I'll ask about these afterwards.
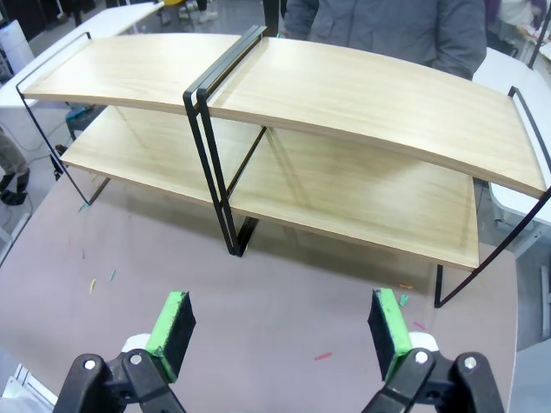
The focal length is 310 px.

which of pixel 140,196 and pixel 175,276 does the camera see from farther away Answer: pixel 140,196
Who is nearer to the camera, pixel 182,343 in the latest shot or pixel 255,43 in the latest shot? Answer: pixel 182,343 in the latest shot
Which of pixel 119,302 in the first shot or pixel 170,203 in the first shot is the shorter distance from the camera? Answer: pixel 119,302 in the first shot
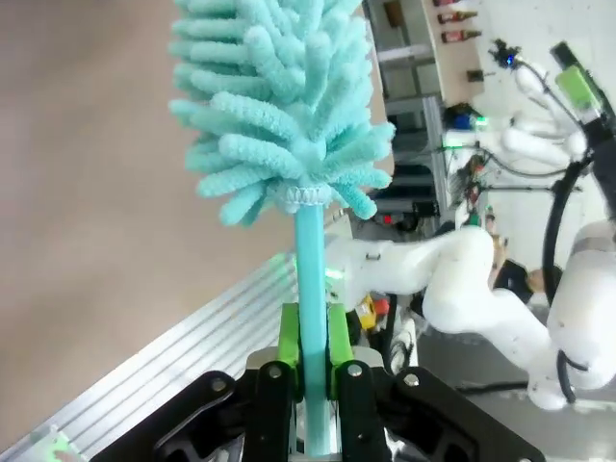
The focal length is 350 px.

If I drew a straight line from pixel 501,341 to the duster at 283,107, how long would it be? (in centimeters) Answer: approx. 70.7 cm
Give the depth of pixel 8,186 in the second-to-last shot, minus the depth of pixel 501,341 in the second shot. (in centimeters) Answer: 111.8 cm
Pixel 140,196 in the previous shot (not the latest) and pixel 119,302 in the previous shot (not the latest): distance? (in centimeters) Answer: approx. 26.2 cm
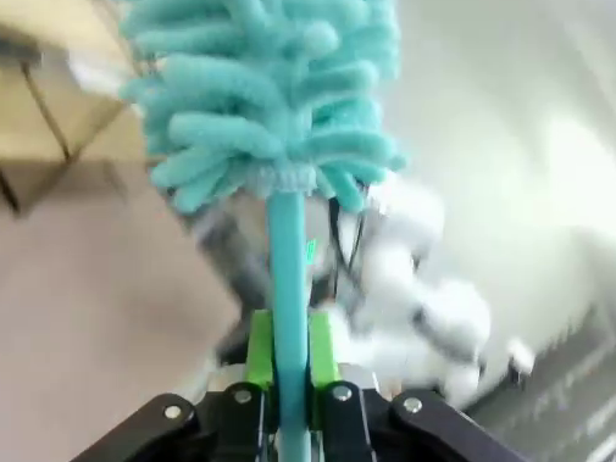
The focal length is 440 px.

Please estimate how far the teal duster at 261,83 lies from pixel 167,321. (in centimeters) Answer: approx. 91.2 cm
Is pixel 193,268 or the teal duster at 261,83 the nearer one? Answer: the teal duster at 261,83
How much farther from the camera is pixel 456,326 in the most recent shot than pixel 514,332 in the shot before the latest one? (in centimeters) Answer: 26.6 cm
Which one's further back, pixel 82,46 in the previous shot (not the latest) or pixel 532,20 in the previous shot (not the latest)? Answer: pixel 532,20 in the previous shot (not the latest)
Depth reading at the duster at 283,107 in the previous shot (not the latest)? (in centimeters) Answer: approx. 9.7 cm
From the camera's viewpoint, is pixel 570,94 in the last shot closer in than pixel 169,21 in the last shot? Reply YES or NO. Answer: NO
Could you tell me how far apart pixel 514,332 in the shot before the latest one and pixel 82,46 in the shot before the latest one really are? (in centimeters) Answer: approx. 83.9 cm
